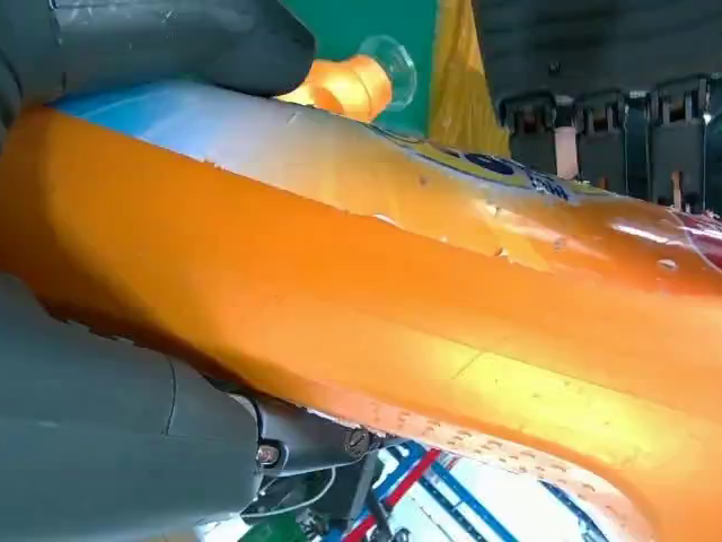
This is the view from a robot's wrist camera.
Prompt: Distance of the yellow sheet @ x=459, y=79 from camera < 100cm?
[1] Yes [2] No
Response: 1

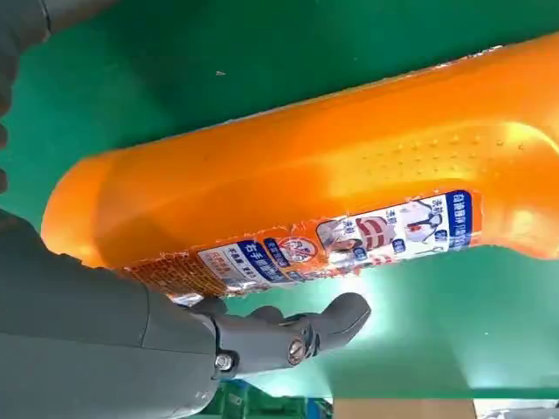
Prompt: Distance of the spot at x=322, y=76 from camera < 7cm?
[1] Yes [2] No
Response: 2

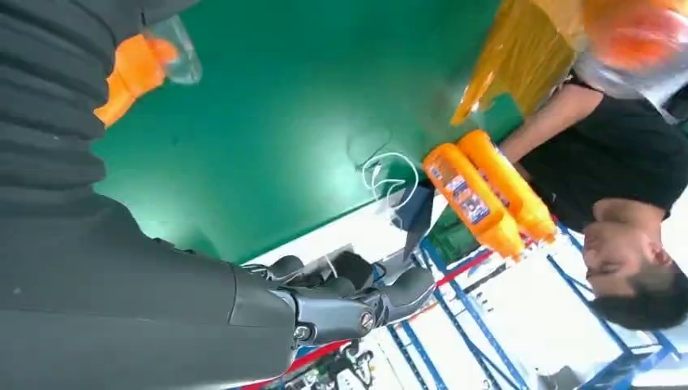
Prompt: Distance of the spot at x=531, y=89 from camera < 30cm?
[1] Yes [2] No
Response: 2

